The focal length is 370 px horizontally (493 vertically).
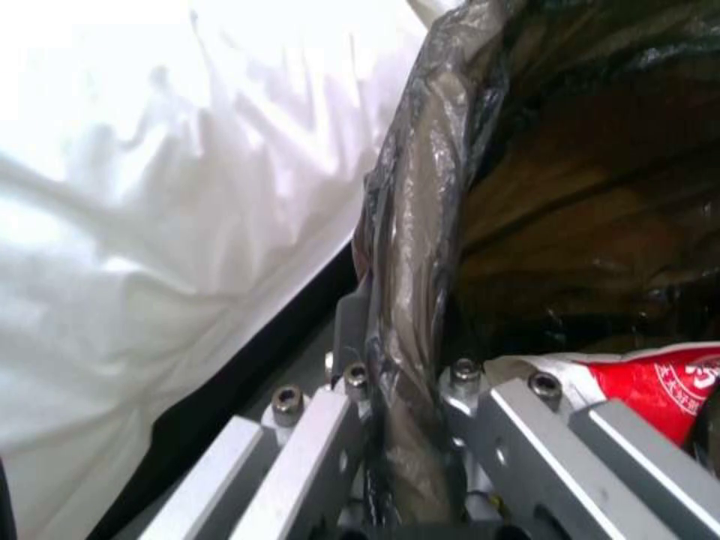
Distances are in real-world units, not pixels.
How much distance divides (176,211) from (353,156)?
0.17 meters

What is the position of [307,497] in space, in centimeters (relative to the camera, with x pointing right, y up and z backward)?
(-1.0, -3.3, -7.2)

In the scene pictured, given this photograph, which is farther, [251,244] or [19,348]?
[251,244]

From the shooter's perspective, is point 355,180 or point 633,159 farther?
point 355,180

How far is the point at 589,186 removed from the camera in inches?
7.33

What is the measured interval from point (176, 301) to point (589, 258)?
0.909ft

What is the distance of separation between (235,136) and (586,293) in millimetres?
254

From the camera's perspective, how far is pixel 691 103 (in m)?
0.15

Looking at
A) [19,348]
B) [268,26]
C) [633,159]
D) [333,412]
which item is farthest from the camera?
[268,26]

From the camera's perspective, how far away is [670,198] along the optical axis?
188 millimetres

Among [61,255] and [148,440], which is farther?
[148,440]

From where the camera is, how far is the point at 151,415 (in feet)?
1.02

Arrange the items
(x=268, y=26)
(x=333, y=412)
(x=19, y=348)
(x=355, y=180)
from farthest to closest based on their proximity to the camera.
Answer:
1. (x=355, y=180)
2. (x=268, y=26)
3. (x=19, y=348)
4. (x=333, y=412)

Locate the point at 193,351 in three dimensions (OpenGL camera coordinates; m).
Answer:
(-0.135, -0.048, -0.306)

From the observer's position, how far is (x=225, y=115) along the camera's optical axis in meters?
0.27

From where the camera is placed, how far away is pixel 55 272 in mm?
223

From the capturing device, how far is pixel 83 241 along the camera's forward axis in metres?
0.23

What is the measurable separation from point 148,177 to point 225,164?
0.174ft

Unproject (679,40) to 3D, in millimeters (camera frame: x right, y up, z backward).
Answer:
(121, 66, -135)

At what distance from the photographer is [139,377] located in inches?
10.89

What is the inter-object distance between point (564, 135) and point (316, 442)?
0.514 feet

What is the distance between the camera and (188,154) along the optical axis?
26.0 cm

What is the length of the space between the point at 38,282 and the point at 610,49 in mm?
306
